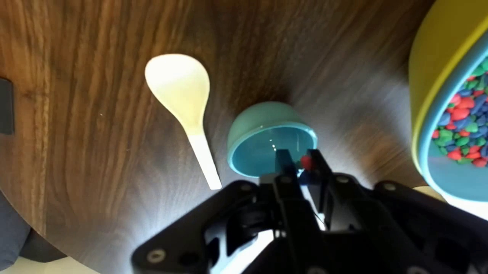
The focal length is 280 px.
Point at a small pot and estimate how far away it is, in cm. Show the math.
Position in the image: (263, 114)
Endpoints: (227, 156), (302, 120)
Apparent span = √((302 - 227)² + (156 - 120)²) = 83 px
Real span ≈ 5.2 cm
Depth = focal length × real span / apparent span = 280 × 5.2 / 83 = 17.5 cm
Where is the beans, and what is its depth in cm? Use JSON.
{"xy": [463, 127], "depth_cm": 17.0}
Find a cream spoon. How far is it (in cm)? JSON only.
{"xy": [179, 89], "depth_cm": 17.7}
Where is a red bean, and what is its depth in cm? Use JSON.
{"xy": [306, 162], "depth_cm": 16.5}
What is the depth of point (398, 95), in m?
0.208
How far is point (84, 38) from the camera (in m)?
0.157
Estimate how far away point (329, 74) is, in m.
0.189
